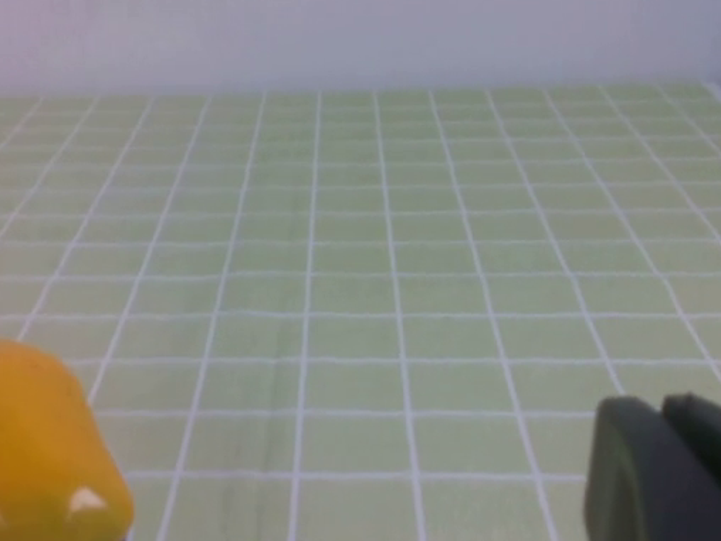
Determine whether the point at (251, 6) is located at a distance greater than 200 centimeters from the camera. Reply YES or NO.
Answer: NO
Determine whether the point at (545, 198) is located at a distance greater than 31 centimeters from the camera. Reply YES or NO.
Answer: YES
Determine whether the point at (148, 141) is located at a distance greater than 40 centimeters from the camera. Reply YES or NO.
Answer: YES
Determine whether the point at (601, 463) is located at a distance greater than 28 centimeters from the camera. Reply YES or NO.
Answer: NO
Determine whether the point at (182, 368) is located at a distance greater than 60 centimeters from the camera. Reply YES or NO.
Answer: NO
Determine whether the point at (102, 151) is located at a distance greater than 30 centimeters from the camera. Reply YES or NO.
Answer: YES
